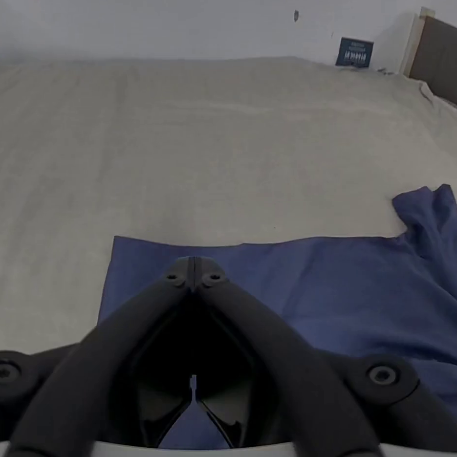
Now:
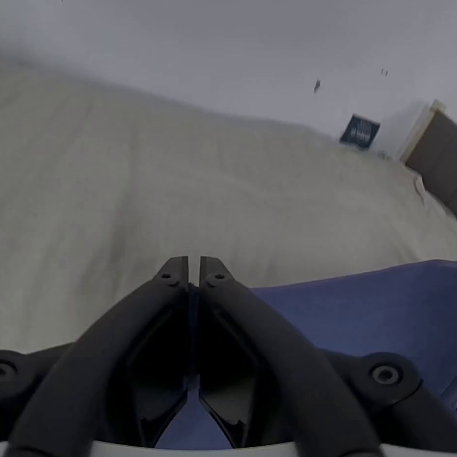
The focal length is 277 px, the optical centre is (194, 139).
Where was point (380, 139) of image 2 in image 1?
[377, 57]
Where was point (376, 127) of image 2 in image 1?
[369, 46]
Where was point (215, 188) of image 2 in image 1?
[202, 113]
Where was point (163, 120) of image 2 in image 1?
[149, 73]
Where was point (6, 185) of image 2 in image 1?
[6, 145]
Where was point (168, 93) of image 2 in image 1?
[154, 54]
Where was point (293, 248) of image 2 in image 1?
[289, 151]
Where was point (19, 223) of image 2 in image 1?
[17, 169]
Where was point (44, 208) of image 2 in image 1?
[40, 153]
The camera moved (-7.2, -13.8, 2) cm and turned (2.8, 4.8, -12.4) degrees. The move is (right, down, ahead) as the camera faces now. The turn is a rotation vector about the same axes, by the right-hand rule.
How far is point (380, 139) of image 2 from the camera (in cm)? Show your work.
In image 1: (377, 57)
Lens distortion: too large to triangulate
Depth by eye ≈ 109.2 cm
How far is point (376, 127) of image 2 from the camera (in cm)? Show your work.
In image 1: (369, 46)
Lens distortion: too large to triangulate
Depth by eye ≈ 106.1 cm
